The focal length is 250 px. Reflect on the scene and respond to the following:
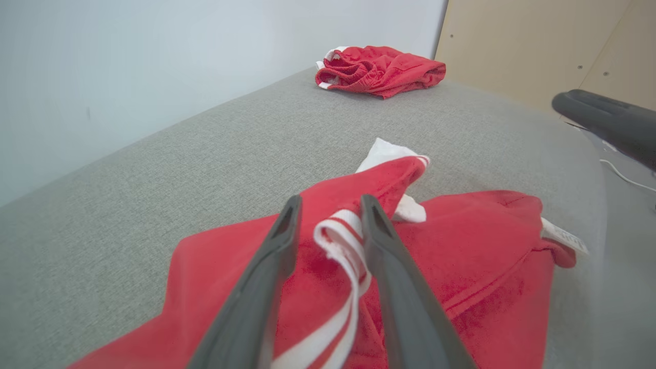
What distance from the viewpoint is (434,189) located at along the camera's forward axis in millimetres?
238

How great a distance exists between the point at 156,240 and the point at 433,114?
0.352 m

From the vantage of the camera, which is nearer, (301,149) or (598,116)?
(598,116)

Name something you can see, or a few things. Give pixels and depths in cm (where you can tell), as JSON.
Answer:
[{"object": "pale wooden panel", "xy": [538, 46], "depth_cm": 89.1}, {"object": "raised red-and-white striped band", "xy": [341, 240]}]

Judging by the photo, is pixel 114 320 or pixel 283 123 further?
pixel 283 123

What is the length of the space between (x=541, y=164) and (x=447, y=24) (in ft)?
3.724

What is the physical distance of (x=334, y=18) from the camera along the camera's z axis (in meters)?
0.646

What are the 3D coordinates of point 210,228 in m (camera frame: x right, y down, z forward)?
(-0.091, 0.026, 0.189)

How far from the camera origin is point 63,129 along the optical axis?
353mm

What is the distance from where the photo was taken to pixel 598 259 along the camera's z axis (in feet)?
0.651

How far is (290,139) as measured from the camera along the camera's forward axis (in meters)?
0.280

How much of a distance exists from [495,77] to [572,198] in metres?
1.080

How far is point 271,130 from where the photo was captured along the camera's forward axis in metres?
0.293

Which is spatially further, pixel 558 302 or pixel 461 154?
pixel 461 154

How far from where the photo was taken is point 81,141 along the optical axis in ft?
1.236

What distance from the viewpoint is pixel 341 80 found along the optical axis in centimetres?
36.6

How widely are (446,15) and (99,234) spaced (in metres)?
1.403

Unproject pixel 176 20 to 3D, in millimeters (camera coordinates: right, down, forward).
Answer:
(-257, -295, 401)
